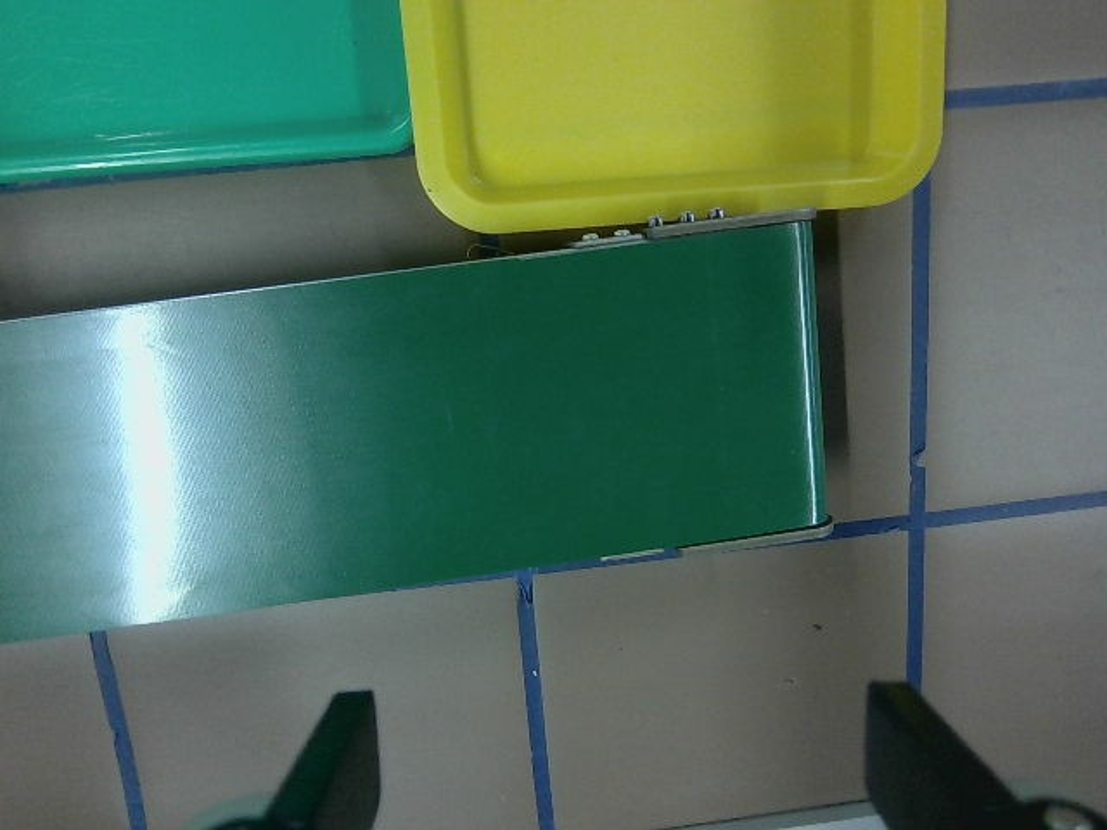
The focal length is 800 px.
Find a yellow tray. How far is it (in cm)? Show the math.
Position in the image: (566, 113)
Opposite edges: (414, 115), (941, 115)
Size in pixels = 941 - 414 = 527 px
True size ≈ 26.5 cm
Depth = focal length · true size / size in pixels = 800 · 26.5 / 527 = 40.2 cm
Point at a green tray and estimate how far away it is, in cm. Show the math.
Position in the image: (409, 427)
Opposite edges: (384, 275), (424, 582)
Size in pixels = √((424 - 384)² + (582 - 275)²) = 310 px
True size ≈ 14.8 cm
Depth = focal length · true size / size in pixels = 800 · 14.8 / 310 = 38.2 cm
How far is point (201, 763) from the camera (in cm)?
48.5
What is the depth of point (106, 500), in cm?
37.5
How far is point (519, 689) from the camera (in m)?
0.491
